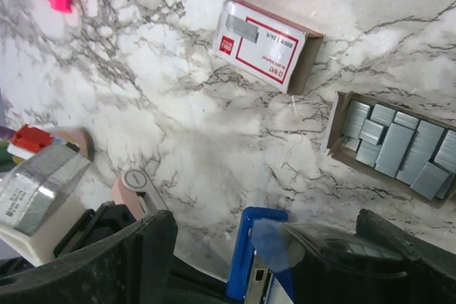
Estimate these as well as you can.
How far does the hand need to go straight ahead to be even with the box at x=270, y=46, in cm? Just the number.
10.7
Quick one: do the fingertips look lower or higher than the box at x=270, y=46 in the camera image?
lower
